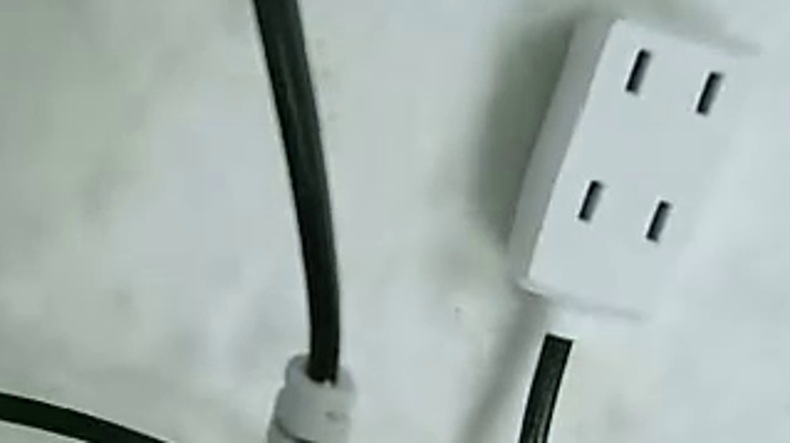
In a selfie-style mirrored version of this photo, is the plug @ (647,102) on the left side? Format: JSON
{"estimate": "yes"}

Imagine wiping the image blank with a sideways stroke beginning at the right border. Does the plug @ (647,102) vanish ahead of the centre point? Format: JSON
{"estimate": "yes"}

